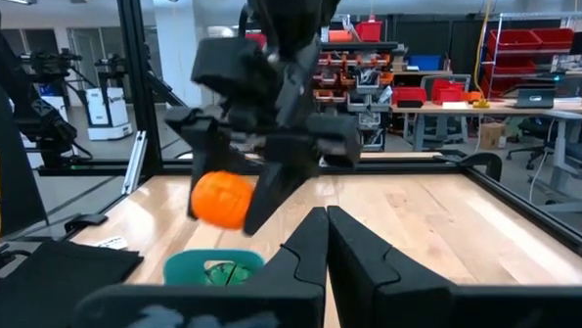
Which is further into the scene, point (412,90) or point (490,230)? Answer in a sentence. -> I'd go with point (412,90).
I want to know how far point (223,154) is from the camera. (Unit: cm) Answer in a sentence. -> I'd estimate 29.4 cm.
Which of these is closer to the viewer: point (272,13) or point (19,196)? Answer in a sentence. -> Point (272,13) is in front.
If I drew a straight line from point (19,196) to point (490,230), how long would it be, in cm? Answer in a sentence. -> They're about 272.5 cm apart.
